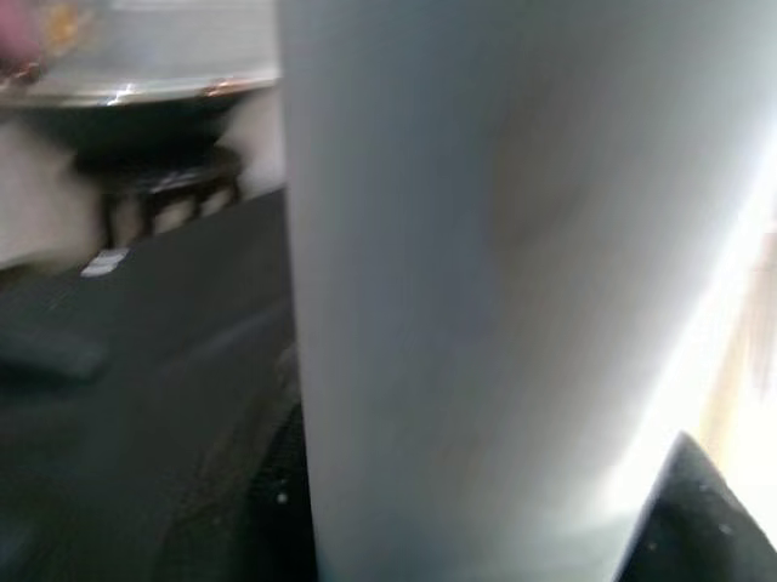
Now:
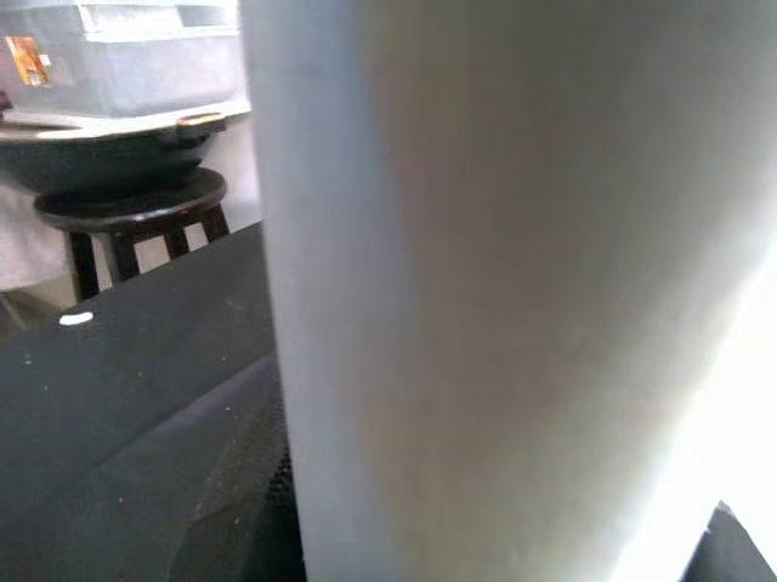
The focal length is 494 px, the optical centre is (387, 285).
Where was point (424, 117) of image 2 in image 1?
out of view
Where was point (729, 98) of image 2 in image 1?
out of view
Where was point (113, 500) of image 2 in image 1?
[136, 429]
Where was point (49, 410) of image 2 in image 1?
[71, 349]
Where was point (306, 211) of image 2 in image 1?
out of view
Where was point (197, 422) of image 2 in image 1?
[219, 361]
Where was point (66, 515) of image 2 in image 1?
[89, 442]
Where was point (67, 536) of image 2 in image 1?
[90, 461]
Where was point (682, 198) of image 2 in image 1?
out of view
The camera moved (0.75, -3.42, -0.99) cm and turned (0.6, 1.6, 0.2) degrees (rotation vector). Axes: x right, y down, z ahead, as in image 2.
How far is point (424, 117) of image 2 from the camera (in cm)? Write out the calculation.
Match in image 1: out of view, so can't triangulate
Depth by eye: about 4.3 cm
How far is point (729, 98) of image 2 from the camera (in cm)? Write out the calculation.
Match in image 1: out of view, so can't triangulate
Depth by eye: about 4.1 cm
